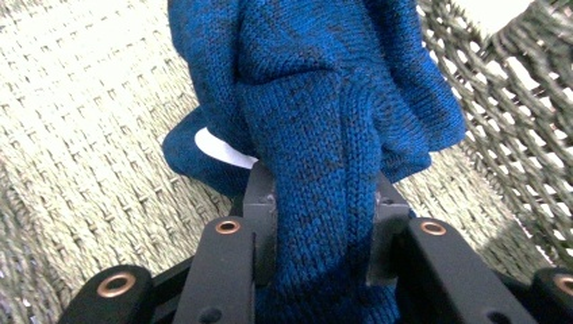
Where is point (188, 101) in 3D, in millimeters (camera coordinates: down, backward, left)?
(-39, -191, 64)

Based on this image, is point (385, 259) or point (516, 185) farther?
point (516, 185)

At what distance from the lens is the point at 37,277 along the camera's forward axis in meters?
0.156

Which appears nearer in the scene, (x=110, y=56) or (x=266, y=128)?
(x=266, y=128)

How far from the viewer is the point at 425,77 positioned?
95mm

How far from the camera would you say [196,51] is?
3.46 inches

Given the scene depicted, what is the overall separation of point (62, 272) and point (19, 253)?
2.4 cm

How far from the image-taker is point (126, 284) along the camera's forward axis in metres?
0.058

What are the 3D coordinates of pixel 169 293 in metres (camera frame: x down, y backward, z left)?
(0.031, -0.068, 0.027)

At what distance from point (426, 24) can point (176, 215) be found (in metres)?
0.182

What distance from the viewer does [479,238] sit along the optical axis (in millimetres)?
184

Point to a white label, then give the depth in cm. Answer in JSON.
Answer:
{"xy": [223, 149], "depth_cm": 11.2}

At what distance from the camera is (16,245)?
0.155m

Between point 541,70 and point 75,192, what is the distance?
0.249 meters

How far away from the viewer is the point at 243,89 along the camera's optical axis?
8.8cm

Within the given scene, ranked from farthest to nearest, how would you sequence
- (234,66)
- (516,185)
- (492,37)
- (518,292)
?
(516,185) > (492,37) > (234,66) > (518,292)

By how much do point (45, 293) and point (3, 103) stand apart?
0.122 m

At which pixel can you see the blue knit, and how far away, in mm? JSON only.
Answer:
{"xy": [318, 87], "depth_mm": 82}

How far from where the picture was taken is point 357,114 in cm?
8.0
